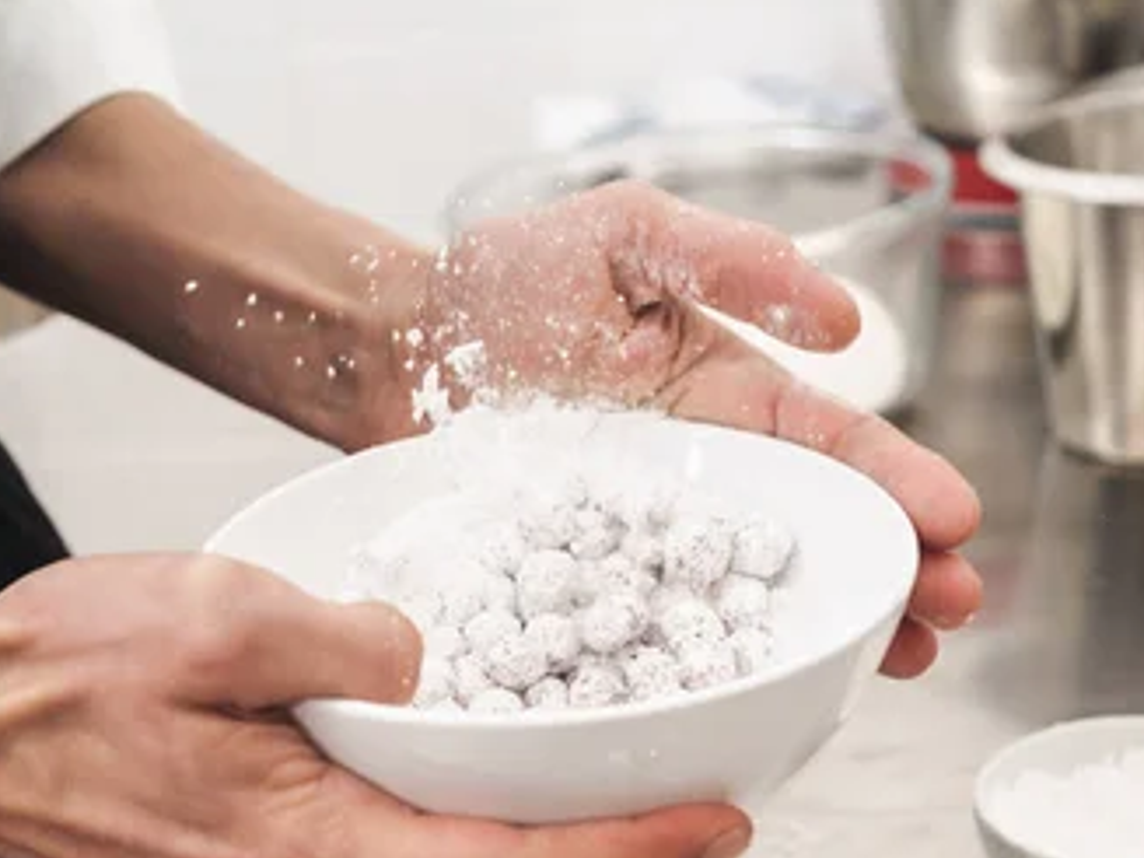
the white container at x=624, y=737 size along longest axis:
15.0 cm
